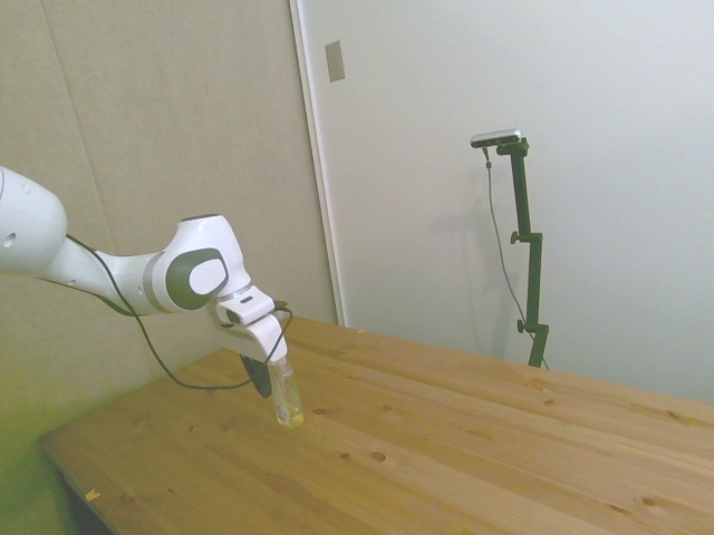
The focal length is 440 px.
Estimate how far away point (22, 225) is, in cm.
44.0
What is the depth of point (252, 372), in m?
0.799
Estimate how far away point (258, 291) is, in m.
0.745
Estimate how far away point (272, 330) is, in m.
0.709
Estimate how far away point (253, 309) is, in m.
0.698
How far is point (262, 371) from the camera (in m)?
0.792
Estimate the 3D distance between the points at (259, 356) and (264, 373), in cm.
8.1
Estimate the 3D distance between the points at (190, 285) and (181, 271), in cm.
2.4
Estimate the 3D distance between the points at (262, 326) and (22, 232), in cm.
34.4
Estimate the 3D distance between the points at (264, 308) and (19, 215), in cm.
34.9
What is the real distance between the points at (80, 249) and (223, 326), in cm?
24.5
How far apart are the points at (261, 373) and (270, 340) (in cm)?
11.8
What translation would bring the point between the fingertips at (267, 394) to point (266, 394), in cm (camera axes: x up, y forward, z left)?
0.4, -1.2, 0.0
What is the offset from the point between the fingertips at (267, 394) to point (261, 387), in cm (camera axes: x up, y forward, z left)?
1.9, -2.3, 0.5
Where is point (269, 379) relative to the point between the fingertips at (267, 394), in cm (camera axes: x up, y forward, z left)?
3.1, -1.4, -0.7
